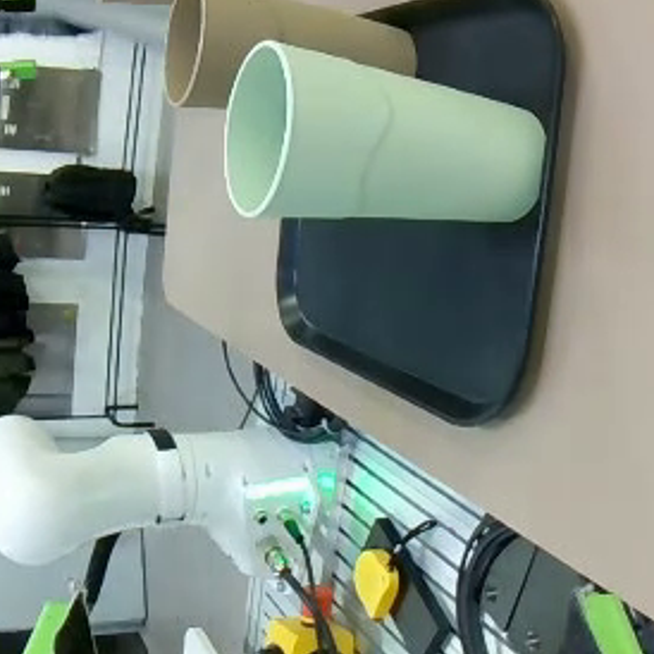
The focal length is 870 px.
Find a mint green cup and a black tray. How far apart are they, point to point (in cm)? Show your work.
Mint green cup: pixel (332, 134), depth ≈ 38.1 cm
Black tray: pixel (423, 306), depth ≈ 56.5 cm
Offset in the image plane ≈ 9.1 cm
Depth offset = 56.5 - 38.1 = 18.4 cm
Total distance = √(offset in the image plane² + depth offset²) = √(9.1² + 18.4²) = 20.5 cm
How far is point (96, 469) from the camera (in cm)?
91.6
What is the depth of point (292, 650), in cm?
92.5
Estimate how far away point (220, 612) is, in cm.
352.1
